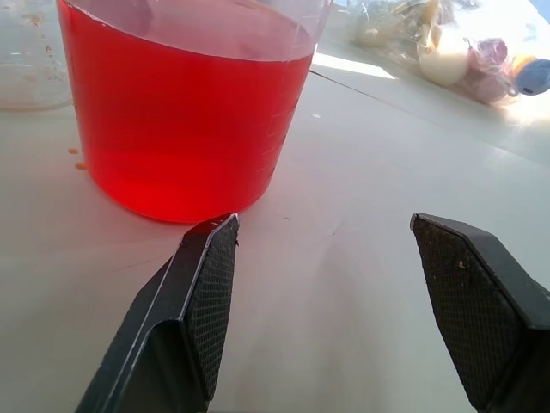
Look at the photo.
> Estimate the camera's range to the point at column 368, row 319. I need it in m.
roughly 0.12 meters
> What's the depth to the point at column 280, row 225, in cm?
roughly 14 centimeters
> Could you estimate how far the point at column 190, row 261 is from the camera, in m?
roughly 0.07 meters
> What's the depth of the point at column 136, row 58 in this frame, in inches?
roughly 3 inches
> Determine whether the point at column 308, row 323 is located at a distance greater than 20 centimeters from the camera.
no
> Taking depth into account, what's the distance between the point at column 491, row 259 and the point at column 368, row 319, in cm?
roughly 6 centimeters
